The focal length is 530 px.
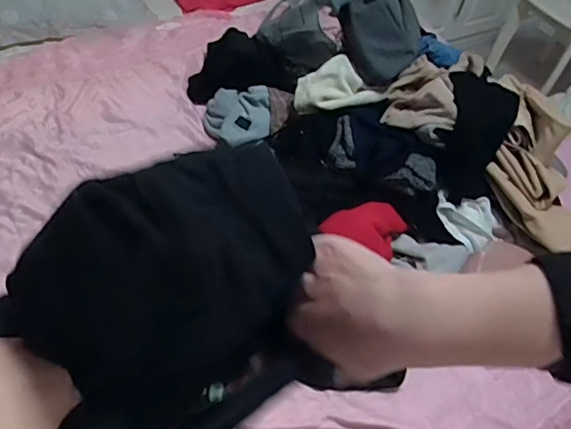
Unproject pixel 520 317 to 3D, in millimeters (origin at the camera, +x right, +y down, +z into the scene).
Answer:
(119, 52, 268)

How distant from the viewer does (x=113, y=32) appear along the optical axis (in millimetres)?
1736

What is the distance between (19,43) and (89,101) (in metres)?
0.37

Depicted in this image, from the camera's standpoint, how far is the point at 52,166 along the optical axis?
4.350ft

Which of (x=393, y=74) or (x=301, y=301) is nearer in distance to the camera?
(x=301, y=301)

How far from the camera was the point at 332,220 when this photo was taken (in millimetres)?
1196

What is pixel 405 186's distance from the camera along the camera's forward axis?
1.23 meters

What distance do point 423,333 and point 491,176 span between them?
3.622 feet

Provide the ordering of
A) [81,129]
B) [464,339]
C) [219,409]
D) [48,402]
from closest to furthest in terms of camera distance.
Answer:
[48,402] < [464,339] < [219,409] < [81,129]

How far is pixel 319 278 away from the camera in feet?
1.08

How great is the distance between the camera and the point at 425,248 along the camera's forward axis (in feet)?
3.95

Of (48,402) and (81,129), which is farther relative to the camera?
(81,129)

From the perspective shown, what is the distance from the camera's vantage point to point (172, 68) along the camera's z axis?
1.61 metres

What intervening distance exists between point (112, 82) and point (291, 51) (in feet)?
1.74

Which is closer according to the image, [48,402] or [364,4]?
[48,402]

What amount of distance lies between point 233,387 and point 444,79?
107.5cm

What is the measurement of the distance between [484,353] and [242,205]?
15.6 cm

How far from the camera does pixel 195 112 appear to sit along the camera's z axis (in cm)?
150.7

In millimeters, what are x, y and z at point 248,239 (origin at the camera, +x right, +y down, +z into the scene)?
(-22, 15, 315)

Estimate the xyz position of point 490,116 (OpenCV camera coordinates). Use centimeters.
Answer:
(48.4, -23.1, 124.5)

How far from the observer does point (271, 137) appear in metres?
1.36

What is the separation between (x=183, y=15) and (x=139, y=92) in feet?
1.68

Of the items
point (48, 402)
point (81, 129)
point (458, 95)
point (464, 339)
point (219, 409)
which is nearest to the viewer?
point (48, 402)
